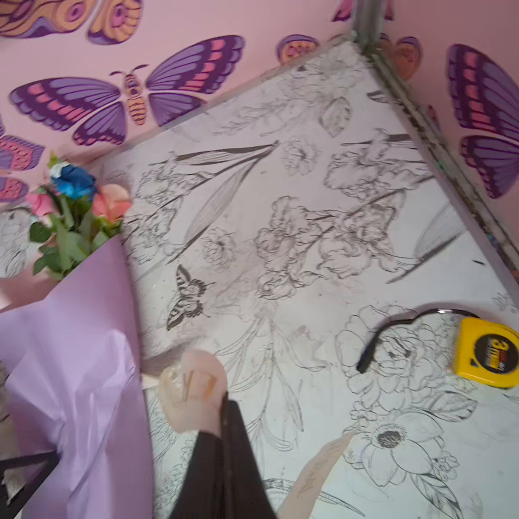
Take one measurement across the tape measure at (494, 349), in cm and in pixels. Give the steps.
Real size ≈ 5.6 cm
Edge pixels: (486, 384), (501, 324)
Size in pixels = √((501 - 486)² + (384 - 324)²) = 62 px
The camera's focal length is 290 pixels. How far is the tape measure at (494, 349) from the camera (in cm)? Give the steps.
Distance from the camera = focal length · real size / size in pixels = 290 · 5.6 / 62 = 26.2 cm
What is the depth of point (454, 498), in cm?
28.0
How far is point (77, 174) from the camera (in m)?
0.433
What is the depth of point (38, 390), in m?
0.391
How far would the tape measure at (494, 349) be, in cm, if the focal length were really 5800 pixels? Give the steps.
Distance from the camera = focal length · real size / size in pixels = 5800 · 5.6 / 62 = 523.9 cm
